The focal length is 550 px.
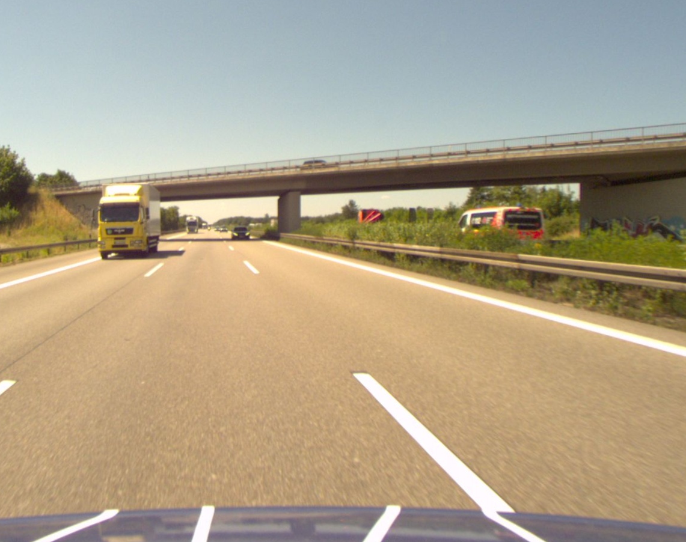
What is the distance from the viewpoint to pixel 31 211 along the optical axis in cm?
6053

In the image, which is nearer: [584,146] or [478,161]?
[584,146]

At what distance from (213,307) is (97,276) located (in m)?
8.46

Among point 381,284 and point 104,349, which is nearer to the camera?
point 104,349

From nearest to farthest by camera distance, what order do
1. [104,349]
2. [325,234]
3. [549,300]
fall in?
[104,349], [549,300], [325,234]

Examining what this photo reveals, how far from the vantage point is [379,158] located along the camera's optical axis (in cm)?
4598

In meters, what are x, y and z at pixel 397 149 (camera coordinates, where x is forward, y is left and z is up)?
(44.38, -3.63, 9.49)

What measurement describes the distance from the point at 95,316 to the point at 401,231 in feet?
42.5

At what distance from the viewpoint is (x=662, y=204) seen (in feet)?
134

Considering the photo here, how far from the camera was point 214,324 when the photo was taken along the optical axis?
895 cm

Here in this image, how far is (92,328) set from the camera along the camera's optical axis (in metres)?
8.41

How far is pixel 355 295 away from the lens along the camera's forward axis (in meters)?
12.7

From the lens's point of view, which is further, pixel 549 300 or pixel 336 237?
pixel 336 237

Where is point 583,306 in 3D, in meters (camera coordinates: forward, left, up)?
(10.50, -3.78, -0.56)

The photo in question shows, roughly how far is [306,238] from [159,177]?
1103 inches

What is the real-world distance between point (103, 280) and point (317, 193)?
41.5 meters

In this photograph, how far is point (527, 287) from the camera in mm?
13150

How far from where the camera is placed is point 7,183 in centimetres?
5850

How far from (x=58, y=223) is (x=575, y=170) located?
5307 centimetres

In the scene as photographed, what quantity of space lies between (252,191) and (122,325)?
152ft

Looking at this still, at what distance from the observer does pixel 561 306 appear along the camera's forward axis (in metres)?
11.1

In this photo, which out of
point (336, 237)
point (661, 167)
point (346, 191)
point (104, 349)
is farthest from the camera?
point (346, 191)

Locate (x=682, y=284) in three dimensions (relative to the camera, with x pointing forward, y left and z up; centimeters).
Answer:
(892, -441, -14)
